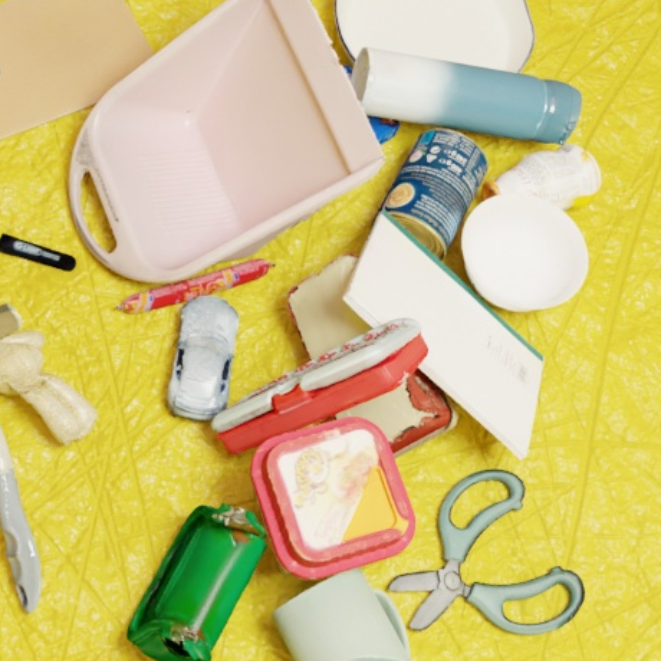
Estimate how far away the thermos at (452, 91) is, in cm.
125.3
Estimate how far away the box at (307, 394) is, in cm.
108.8
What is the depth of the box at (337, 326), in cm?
114.4
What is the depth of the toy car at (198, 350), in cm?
117.3
